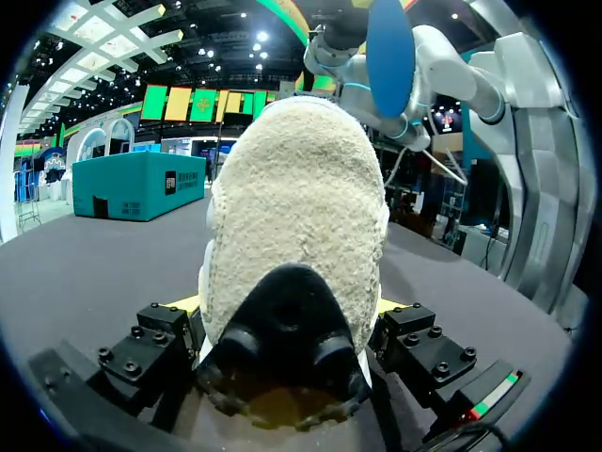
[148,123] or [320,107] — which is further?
[148,123]

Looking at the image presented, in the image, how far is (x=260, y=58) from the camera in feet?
14.184

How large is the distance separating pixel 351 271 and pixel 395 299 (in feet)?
0.460

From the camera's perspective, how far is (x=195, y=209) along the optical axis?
1.496 feet

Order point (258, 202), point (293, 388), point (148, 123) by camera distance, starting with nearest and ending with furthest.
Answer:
point (293, 388)
point (258, 202)
point (148, 123)

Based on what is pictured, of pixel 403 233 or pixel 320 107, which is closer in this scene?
pixel 320 107

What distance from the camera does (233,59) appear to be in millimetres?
4197

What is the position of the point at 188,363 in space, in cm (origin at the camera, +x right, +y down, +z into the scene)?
(-4.9, 6.3, 6.5)

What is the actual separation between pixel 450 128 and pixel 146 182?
17.033ft

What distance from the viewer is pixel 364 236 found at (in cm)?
6.8

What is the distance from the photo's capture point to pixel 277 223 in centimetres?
6.6

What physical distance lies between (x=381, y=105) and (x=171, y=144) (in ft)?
20.112

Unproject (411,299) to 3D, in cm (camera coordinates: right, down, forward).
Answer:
(11.6, 7.4, 16.4)

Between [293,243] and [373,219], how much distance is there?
0.104ft

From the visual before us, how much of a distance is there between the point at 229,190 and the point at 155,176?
374 mm

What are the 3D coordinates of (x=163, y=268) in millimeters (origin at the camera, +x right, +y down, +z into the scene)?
(-138, 45, 172)

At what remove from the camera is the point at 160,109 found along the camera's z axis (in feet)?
14.026

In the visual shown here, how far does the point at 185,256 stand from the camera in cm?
20.8

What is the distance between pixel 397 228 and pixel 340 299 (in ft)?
1.640

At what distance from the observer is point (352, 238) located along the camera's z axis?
2.62 inches

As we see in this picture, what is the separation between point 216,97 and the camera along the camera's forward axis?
14.780 feet

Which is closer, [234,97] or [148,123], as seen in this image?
[234,97]

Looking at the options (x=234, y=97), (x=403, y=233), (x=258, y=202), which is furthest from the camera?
(x=234, y=97)
